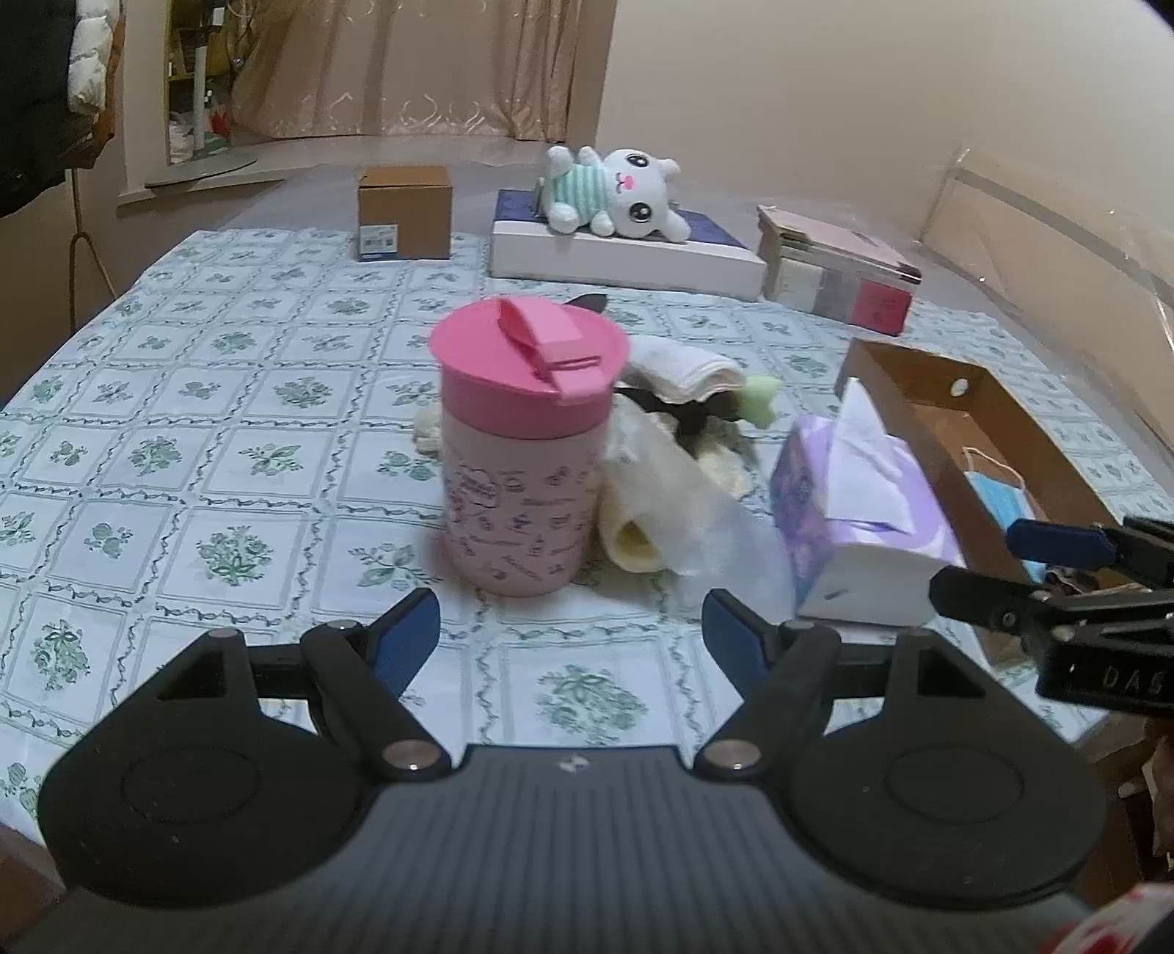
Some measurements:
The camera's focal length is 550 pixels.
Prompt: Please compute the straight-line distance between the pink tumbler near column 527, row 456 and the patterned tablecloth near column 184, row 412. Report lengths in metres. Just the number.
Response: 0.322

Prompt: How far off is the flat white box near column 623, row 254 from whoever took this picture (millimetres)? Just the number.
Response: 635

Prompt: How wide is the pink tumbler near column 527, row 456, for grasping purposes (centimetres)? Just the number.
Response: 7.7

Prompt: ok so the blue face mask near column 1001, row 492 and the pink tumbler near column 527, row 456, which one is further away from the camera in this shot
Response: blue face mask

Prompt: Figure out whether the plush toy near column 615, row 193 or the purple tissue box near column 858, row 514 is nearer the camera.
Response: purple tissue box

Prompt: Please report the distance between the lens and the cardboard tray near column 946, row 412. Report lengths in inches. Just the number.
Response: 20.8

